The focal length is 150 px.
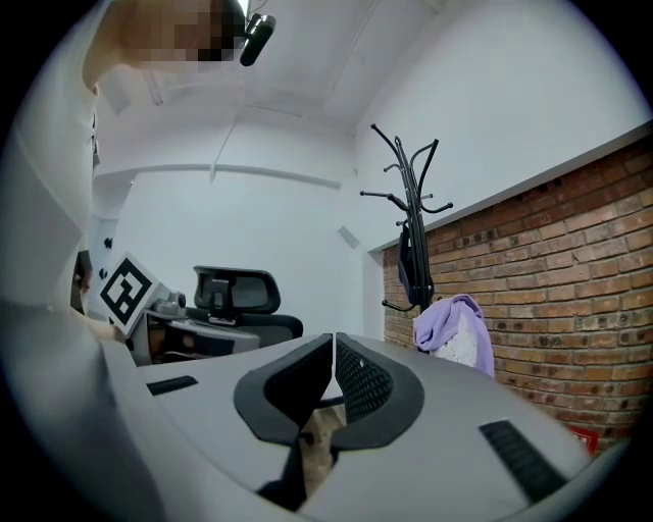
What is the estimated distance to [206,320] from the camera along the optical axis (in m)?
0.392

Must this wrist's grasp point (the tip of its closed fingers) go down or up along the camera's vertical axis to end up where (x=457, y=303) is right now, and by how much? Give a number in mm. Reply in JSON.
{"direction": "down", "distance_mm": 45}

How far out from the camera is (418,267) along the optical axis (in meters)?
0.446

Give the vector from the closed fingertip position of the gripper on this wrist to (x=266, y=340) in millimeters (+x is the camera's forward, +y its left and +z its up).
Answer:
(345, 203, -212)

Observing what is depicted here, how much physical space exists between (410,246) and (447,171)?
481mm

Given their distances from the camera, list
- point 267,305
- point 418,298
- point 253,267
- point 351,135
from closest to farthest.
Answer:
point 418,298, point 267,305, point 253,267, point 351,135

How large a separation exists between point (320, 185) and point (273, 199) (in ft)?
1.596

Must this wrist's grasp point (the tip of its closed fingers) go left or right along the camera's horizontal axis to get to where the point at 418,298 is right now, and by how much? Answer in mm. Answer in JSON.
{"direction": "right", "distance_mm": 281}

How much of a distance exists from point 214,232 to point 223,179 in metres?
0.530

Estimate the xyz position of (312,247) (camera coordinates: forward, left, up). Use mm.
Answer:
(1278, 150, 104)

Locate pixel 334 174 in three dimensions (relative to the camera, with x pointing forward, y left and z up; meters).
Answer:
(1.435, -0.036, 0.856)

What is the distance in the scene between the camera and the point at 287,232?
1235 millimetres

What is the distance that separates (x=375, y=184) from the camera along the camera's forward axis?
117.5 centimetres

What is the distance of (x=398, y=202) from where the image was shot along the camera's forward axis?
0.434 m

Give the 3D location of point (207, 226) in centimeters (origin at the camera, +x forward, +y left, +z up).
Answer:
(103.8, 99.5, 26.6)

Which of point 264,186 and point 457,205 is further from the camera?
point 264,186

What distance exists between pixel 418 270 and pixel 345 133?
2.043 metres

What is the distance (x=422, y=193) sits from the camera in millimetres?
735

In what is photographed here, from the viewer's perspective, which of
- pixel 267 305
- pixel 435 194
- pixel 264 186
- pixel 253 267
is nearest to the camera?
pixel 267 305

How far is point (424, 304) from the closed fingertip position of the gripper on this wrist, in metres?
0.435

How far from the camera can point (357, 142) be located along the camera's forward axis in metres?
1.543

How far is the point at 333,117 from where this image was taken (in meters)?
1.540

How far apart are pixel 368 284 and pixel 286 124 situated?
195.4cm

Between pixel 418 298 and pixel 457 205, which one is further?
pixel 457 205

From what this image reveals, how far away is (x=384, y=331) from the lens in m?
1.172

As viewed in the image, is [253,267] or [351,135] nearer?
[253,267]

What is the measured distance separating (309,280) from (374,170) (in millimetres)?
1090
